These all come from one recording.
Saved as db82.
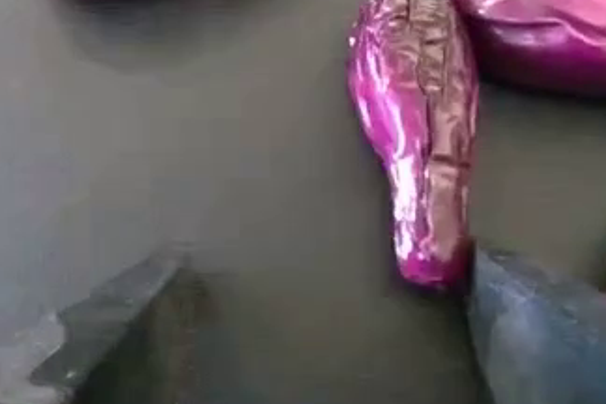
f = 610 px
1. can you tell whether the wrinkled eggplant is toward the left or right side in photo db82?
right
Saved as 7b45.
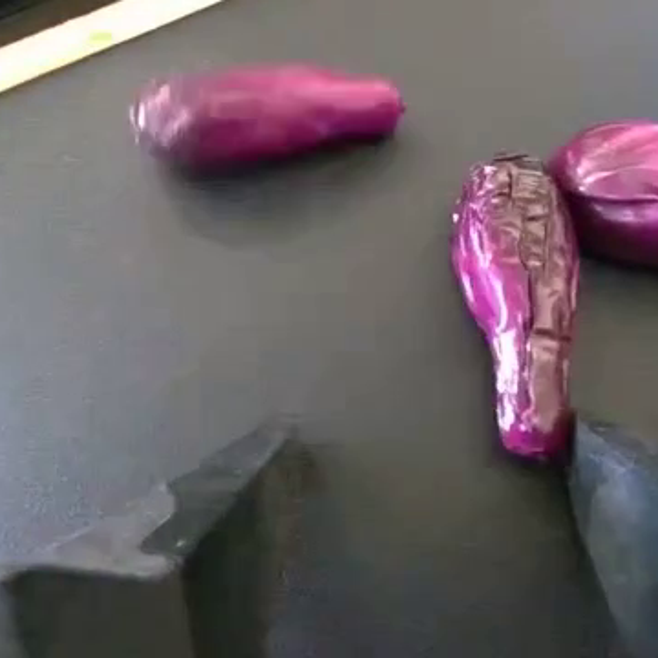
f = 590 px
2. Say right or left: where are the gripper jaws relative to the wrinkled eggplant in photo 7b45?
left
